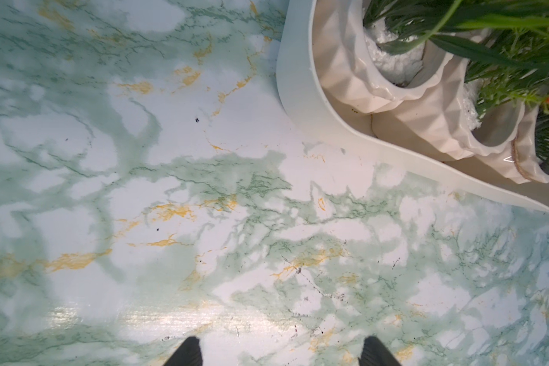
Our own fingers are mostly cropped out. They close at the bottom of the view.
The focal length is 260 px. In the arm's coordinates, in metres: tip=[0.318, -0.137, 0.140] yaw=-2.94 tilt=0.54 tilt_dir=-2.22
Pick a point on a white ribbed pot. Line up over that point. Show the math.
White ribbed pot: pixel (516, 163)
Where the gripper would land: (212, 252)
Gap right in the image ≈ 0.256 m
Gap up in the image ≈ 0.065 m
Image right, in the arm's axes = (cos(yaw), sin(yaw)) = (cos(-2.94), sin(-2.94)) = (-0.980, -0.200)
Image up, in the arm's axes = (-sin(yaw), cos(yaw)) = (0.200, -0.980)
Move = gap right × image right + gap up × image up = 0.256 × (-0.980, -0.200) + 0.065 × (0.200, -0.980) = (-0.238, -0.115) m
Goal = tip + move = (0.318, -0.137) + (-0.238, -0.115) = (0.080, -0.252) m
Distance to move = √((-0.238)² + (-0.115)²) = 0.264 m
Lined up already (within 0.02 m)? 0.264 ≥ 0.02, so no
